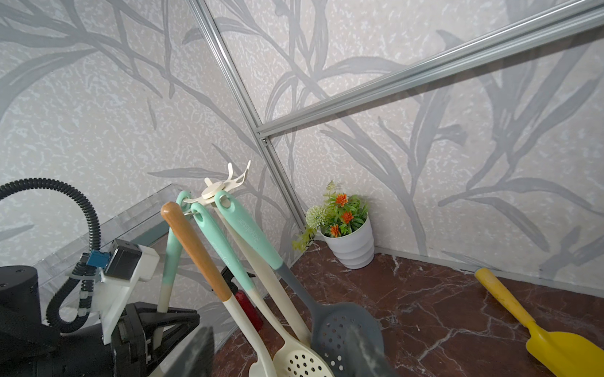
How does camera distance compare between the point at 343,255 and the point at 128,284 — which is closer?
the point at 128,284

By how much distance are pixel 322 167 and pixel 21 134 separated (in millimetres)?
670

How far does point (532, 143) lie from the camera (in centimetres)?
40.5

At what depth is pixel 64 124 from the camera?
0.478 metres

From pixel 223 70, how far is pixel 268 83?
0.160m

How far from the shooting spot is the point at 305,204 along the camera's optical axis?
2.782 ft

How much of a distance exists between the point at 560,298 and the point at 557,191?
0.533 ft

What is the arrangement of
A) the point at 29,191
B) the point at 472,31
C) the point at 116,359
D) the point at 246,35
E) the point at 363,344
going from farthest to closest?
1. the point at 246,35
2. the point at 29,191
3. the point at 472,31
4. the point at 116,359
5. the point at 363,344

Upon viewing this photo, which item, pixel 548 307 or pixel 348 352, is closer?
pixel 348 352

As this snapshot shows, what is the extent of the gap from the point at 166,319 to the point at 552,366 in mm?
500

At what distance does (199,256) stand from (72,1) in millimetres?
630

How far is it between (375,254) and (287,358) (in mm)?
408

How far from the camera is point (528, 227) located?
463 millimetres

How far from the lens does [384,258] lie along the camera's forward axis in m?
0.652

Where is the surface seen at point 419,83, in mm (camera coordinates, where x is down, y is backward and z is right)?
(-153, -416, 183)

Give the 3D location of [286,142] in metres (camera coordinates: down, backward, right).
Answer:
(-0.129, -0.750, -0.051)

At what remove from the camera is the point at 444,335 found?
447 millimetres

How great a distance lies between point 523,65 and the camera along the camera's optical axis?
36.7cm

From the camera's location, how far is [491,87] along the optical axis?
0.399 metres

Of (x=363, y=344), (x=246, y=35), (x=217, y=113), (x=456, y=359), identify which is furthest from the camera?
(x=217, y=113)

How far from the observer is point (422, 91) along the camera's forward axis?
456 millimetres

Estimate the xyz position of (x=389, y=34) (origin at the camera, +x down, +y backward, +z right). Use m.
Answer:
(-0.243, -0.443, 0.145)
